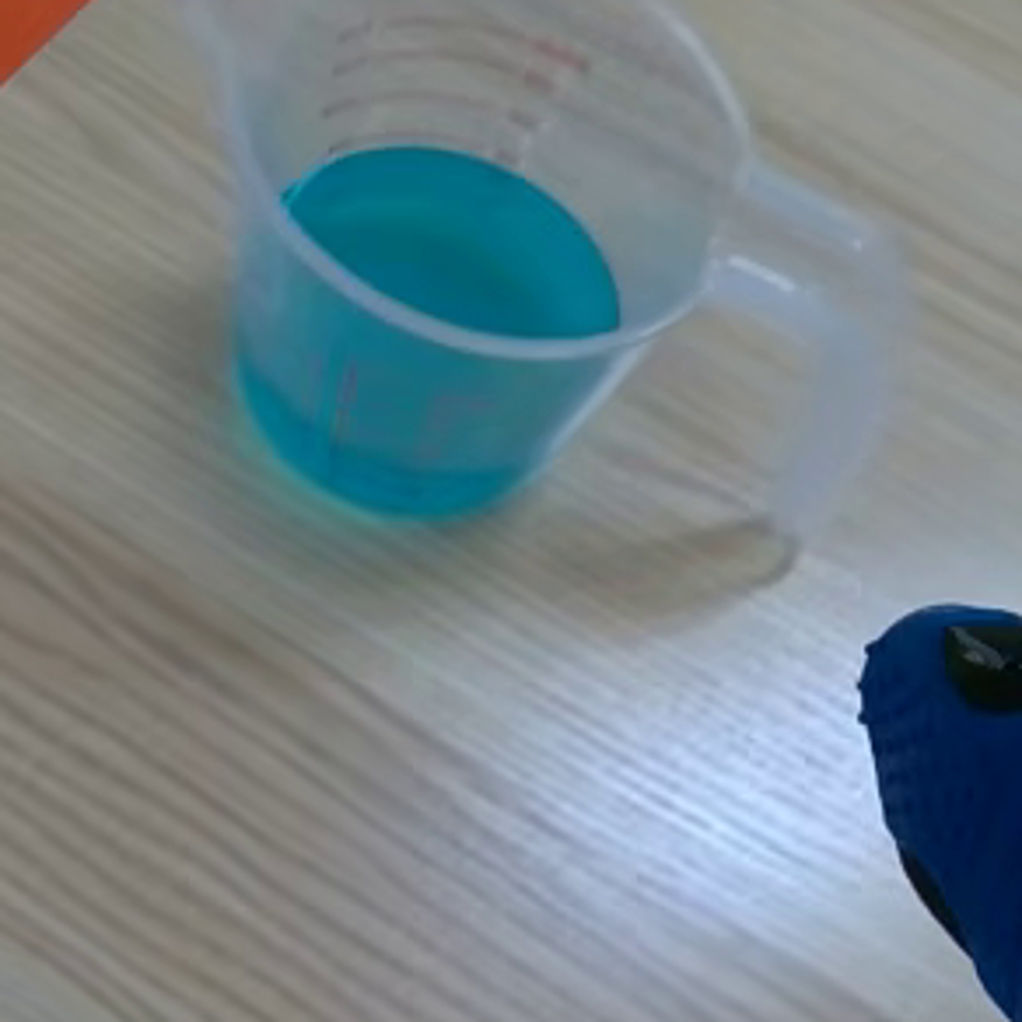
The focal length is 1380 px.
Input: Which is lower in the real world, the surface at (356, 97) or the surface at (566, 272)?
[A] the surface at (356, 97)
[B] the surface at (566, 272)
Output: [B]
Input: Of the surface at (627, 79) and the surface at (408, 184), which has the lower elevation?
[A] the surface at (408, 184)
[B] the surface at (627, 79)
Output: [A]
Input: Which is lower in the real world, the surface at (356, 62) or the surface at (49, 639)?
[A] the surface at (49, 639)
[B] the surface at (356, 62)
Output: [A]
